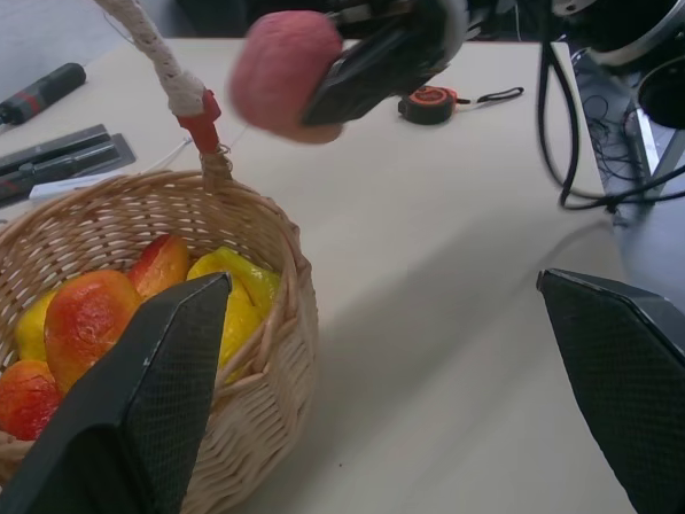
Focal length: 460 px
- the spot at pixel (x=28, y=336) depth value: 0.271 meters
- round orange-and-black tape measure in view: true
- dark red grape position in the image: dark red grape not found
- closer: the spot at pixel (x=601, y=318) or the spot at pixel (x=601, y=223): the spot at pixel (x=601, y=318)
